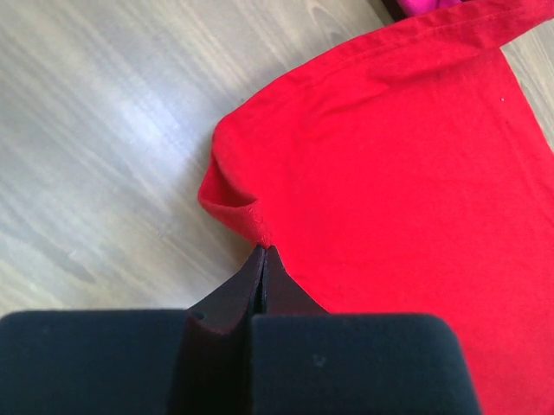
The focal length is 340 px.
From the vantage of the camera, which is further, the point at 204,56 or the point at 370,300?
the point at 370,300

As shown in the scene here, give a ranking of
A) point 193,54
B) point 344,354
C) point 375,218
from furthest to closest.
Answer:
point 375,218, point 193,54, point 344,354

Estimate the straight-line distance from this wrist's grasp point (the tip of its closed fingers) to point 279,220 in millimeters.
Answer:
144

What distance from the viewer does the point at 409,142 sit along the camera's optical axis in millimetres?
339

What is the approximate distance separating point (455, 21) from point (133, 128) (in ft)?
0.896

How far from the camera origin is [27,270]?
0.234m

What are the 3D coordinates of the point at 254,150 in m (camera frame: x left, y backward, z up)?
(0.020, -0.280, 0.050)

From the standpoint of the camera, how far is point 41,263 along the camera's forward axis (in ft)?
0.776

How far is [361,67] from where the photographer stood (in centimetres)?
28.8

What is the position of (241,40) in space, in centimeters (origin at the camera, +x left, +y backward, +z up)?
(3.0, -27.4, 14.0)

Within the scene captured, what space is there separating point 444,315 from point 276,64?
31.5 cm

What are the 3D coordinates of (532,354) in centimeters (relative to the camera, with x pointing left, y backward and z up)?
(-32.8, -43.4, -18.4)

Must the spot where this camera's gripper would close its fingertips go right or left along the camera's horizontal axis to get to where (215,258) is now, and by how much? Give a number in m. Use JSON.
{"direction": "left", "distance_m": 0.046}

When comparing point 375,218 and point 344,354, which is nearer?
point 344,354

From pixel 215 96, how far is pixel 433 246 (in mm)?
266

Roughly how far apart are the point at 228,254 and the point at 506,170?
336 millimetres

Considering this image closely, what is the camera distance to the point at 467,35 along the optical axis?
28.5 cm

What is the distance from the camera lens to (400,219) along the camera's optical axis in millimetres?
341

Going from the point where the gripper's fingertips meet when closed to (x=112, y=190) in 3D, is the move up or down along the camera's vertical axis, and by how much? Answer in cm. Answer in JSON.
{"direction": "up", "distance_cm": 3.4}

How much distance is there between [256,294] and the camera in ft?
0.318

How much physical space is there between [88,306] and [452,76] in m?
0.400

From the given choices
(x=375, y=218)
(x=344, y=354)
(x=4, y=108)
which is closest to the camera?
(x=344, y=354)

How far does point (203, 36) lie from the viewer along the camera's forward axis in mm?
264

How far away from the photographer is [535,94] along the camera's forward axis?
15.82 inches

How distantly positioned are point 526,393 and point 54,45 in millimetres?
619

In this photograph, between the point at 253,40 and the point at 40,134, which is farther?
the point at 253,40

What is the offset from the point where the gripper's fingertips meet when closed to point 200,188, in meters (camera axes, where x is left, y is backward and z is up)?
(0.052, -0.102, 0.036)
